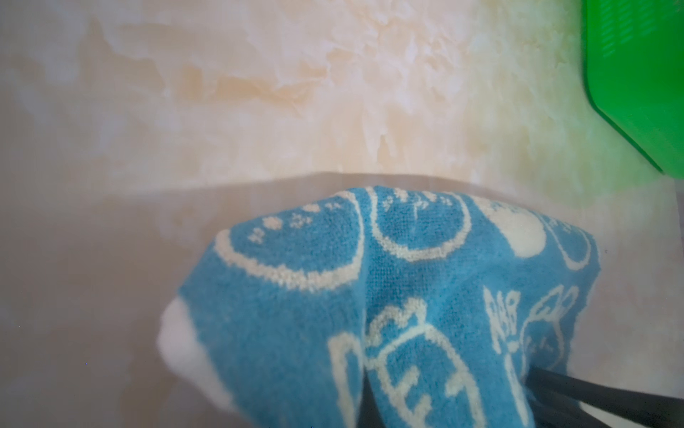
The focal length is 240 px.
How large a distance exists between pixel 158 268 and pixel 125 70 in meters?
0.059

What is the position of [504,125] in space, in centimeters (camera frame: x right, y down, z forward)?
(12.3, -5.9, 17.1)

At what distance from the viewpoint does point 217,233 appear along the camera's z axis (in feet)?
0.277

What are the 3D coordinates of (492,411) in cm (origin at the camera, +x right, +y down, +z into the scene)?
(6.4, 7.5, 9.6)

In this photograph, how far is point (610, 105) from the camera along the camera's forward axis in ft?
0.779

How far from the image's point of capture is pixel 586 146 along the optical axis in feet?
0.767

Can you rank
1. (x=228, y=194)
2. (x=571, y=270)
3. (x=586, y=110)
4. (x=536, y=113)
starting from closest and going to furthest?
1. (x=228, y=194)
2. (x=571, y=270)
3. (x=536, y=113)
4. (x=586, y=110)

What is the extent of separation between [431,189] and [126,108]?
0.134m

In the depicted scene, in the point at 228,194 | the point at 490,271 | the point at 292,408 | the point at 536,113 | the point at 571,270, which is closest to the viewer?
the point at 292,408

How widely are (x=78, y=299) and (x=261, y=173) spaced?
2.46 inches

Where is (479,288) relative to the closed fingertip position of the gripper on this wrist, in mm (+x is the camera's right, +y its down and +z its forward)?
(67, -19, 14)

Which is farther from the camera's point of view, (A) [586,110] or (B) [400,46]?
(A) [586,110]

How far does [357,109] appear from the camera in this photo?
4.49 inches

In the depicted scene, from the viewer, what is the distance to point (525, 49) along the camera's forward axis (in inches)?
7.51

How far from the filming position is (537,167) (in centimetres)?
18.8

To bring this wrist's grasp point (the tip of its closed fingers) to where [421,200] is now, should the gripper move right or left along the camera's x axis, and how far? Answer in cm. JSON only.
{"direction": "right", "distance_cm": 4.0}

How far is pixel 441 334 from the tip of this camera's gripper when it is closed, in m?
0.046

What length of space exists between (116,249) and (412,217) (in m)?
0.103

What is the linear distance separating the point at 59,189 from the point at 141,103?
32 millimetres

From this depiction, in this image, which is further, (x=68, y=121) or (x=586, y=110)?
(x=586, y=110)

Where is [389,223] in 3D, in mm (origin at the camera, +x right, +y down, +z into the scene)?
(23, 4, 97)

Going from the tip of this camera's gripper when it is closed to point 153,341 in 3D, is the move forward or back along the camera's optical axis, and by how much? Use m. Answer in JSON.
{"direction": "back", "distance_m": 0.020}

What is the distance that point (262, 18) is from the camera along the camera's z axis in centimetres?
9.6

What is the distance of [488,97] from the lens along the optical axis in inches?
6.45

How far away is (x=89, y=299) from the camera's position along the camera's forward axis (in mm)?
68

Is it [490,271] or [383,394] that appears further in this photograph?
[490,271]

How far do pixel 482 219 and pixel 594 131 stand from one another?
252 millimetres
